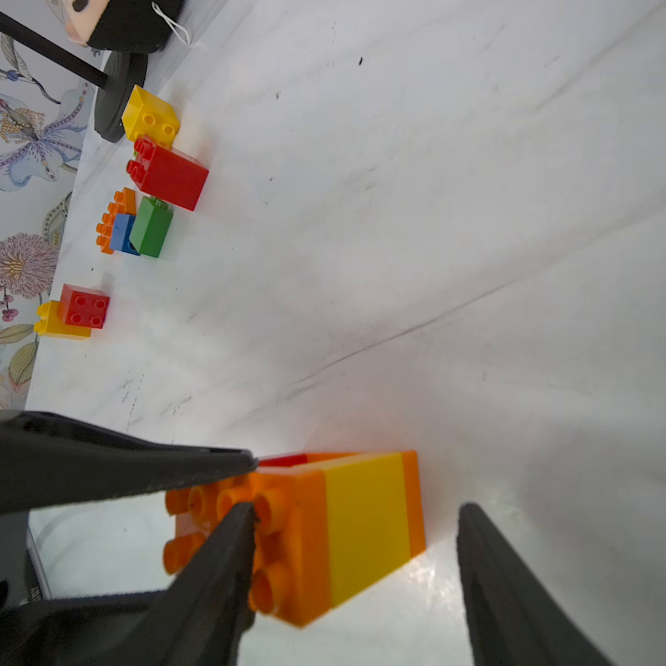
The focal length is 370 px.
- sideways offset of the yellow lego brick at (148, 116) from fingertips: 173 mm to the left
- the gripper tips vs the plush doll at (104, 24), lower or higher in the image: lower
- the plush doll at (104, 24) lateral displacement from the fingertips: 226 mm to the left
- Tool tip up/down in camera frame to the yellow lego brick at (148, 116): up
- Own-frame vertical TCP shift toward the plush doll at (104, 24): up
